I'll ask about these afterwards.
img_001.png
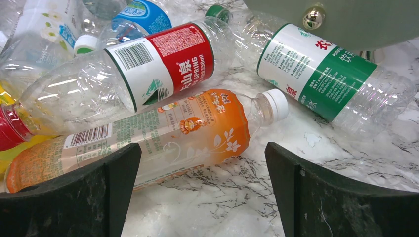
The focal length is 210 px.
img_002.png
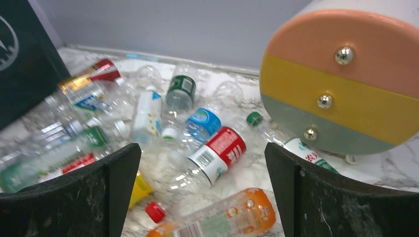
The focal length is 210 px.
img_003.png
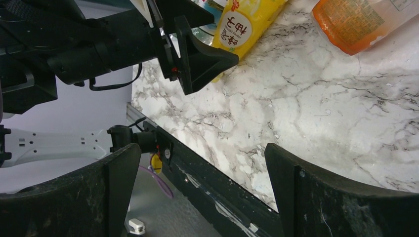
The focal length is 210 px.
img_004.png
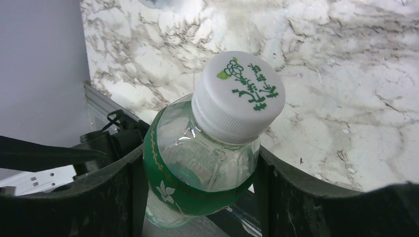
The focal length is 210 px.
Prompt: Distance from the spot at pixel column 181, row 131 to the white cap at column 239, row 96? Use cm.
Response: 3.4 cm

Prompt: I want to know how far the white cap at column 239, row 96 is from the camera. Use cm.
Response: 7.9 cm

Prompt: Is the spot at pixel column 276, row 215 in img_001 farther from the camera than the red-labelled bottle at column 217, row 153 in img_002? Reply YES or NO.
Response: NO

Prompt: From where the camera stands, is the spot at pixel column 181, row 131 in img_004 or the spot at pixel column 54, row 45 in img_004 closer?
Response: The spot at pixel column 181, row 131 in img_004

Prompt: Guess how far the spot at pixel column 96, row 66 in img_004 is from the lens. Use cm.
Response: 55.7 cm

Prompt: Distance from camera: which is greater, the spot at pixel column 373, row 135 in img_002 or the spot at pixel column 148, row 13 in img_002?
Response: The spot at pixel column 148, row 13 in img_002

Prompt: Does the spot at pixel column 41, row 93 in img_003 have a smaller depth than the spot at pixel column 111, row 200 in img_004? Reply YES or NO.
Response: NO

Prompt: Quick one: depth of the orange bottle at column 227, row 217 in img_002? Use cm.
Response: 28.6 cm

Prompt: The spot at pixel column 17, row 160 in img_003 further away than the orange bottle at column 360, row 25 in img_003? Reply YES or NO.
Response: YES

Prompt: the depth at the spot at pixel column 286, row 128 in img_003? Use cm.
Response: 30.0 cm

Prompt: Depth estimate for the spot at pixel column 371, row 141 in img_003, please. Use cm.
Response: 22.0 cm

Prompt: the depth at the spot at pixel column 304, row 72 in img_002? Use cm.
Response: 31.2 cm

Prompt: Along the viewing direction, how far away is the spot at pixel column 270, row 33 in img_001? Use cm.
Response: 22.2 cm

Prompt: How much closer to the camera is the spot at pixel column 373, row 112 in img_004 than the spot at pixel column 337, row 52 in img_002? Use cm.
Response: 6.1 cm

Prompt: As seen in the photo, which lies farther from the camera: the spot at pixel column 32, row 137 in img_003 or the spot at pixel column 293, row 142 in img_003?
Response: The spot at pixel column 32, row 137 in img_003

